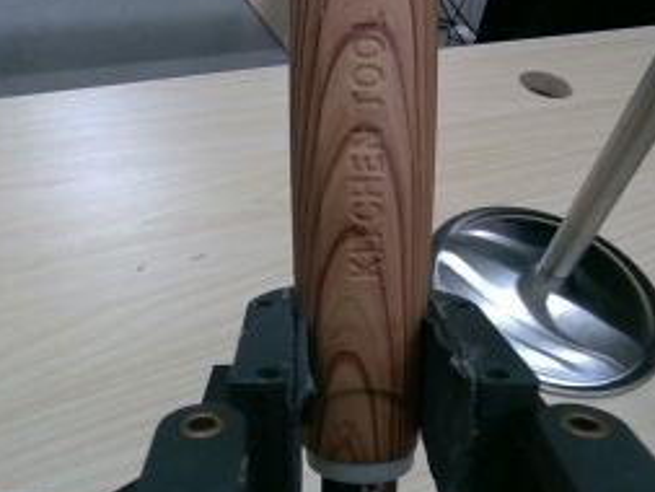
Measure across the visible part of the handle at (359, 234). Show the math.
True size ≈ 2.5 cm
Opposite edges: (293, 234), (431, 234)
Size in pixels = 431 - 293 = 138 px
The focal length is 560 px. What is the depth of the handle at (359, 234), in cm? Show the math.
Depth = focal length × true size / size in pixels = 560 × 2.5 / 138 = 10.1 cm
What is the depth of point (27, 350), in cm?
28.0
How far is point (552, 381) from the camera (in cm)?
29.4
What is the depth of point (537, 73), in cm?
53.7
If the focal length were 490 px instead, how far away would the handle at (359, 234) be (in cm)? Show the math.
Depth = focal length × true size / size in pixels = 490 × 2.5 / 138 = 8.9 cm
